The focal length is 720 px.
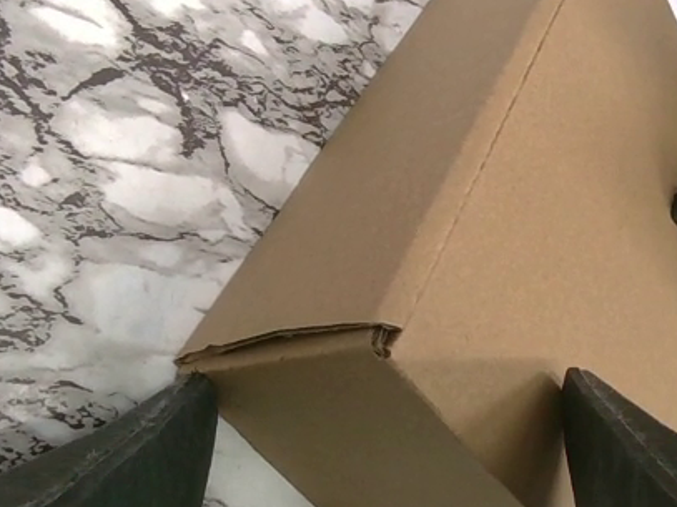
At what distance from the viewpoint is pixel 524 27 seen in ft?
0.554

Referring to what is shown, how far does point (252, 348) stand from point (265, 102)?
0.073 meters

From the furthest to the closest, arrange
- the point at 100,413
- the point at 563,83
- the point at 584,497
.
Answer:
the point at 563,83
the point at 100,413
the point at 584,497

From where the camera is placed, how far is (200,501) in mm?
139

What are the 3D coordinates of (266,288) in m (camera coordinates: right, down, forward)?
(-0.014, 0.007, 0.151)

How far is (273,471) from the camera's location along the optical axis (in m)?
0.166

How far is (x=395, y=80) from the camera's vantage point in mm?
200

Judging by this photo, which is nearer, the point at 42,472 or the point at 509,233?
the point at 42,472

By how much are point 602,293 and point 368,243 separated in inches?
2.45

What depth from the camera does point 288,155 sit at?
18.8 centimetres

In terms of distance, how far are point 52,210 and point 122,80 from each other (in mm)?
34

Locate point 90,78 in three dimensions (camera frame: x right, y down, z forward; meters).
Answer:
(-0.050, -0.036, 0.157)

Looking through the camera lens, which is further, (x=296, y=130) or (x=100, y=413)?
(x=296, y=130)

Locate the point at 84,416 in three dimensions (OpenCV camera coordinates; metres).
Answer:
(-0.048, 0.031, 0.141)

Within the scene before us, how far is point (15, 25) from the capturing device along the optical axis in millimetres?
149

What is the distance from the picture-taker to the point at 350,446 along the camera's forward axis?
0.140 m

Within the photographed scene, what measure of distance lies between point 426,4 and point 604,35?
0.070 meters

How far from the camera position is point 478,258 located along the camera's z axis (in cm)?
13.2

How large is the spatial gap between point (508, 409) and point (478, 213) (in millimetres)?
37

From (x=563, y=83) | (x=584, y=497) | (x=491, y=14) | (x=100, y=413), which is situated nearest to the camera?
(x=584, y=497)

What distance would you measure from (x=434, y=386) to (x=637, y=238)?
0.093 meters

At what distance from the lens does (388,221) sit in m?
0.138

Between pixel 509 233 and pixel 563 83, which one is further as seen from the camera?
pixel 563 83
